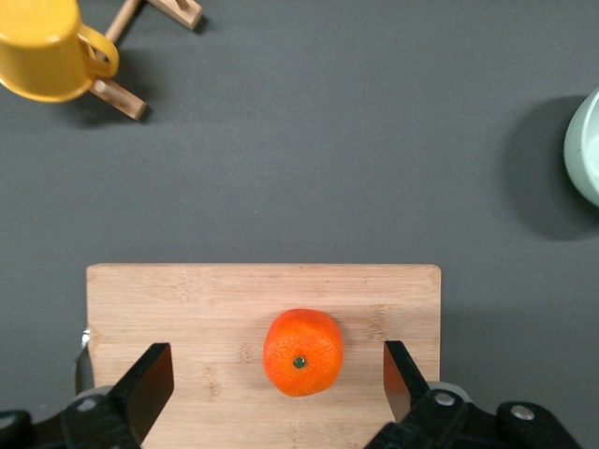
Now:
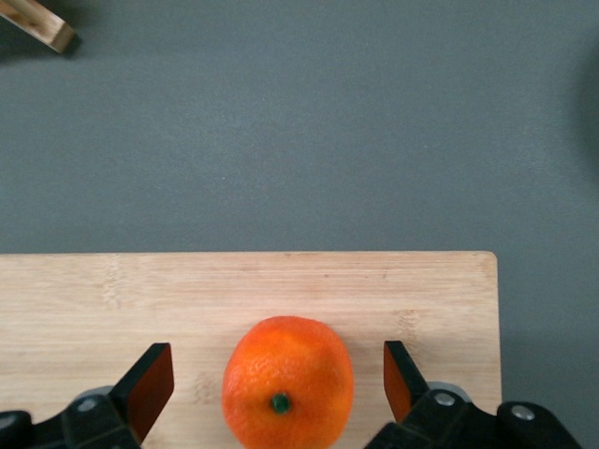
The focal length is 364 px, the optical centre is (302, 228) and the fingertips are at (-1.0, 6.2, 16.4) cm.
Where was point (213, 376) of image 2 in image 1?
[252, 346]
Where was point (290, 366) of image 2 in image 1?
[305, 341]
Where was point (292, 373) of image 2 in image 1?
[306, 345]
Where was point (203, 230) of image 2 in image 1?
[242, 247]
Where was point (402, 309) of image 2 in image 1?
[377, 303]
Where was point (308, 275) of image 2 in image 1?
[314, 281]
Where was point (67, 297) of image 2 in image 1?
[153, 294]
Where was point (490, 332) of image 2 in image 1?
[434, 319]
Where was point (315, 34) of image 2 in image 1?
[320, 107]
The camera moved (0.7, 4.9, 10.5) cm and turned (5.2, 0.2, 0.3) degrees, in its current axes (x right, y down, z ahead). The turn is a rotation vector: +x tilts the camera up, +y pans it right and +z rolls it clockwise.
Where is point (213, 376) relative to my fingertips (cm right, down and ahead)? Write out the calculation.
Match in image 1: (252, 346)
Lens distortion: small
With the camera's turn undone = (252, 346) rotated by (-5.2, -0.2, -0.3) degrees = (250, 384)
Parallax in x = 250 - 213 = 37 px
Pixels from centre = 250 - 302 = -52 px
Depth = (focal length * move right - pixels from centre * move ahead) / parallax = (364 * 0.7 - (-52) * 10.5) / 37 = (254.8 - (-546)) / 37 = 800.8 / 37 = 21.6 cm
Right of the camera = (x - centre x) * depth / focal length = (213 - 302) * 21.6 / 364 = -5.3 cm
Down from the camera = (y - centre y) * depth / focal length = (376 - 228) * 21.6 / 364 = 8.8 cm
Offset = (right, down, depth) - fingertips = (-5.3, 8.8, 21.6) - (-1.0, 6.2, 16.4) = (-4.3, 2.6, 5.2) cm
Between the fingers? no
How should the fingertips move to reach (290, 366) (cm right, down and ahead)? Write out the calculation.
Match in image 1: (305, 341)
Lens distortion: small, but the shift is too small to rely on once the turn is undone
Depth by eye ~ 16.5 cm
Right of the camera = (x - centre x) * depth / focal length = (290 - 302) * 16.5 / 364 = -0.5 cm
Down from the camera = (y - centre y) * depth / focal length = (366 - 228) * 16.5 / 364 = 6.3 cm
Offset = (right, down, depth) - fingertips = (-0.5, 6.3, 16.5) - (-1.0, 6.2, 16.4) = (0.5, 0.1, 0.1) cm
Between the fingers? yes
